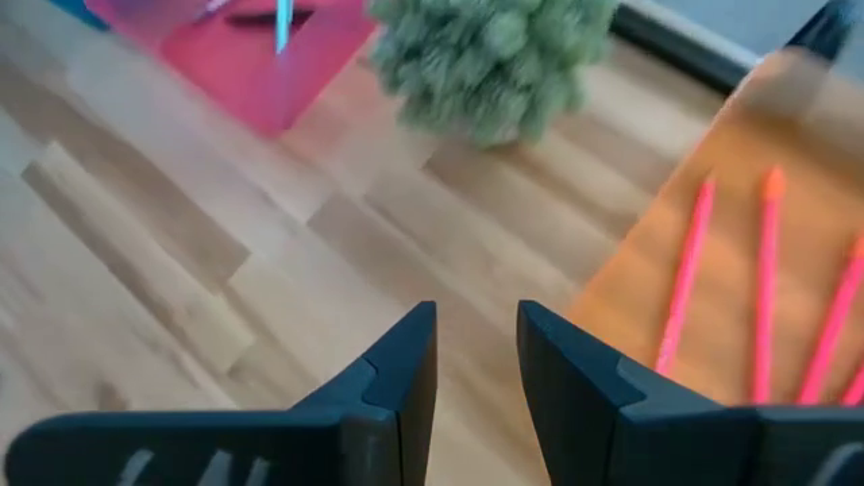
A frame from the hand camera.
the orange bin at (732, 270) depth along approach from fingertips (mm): 181
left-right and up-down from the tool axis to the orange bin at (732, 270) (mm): right: 192, then down: 68
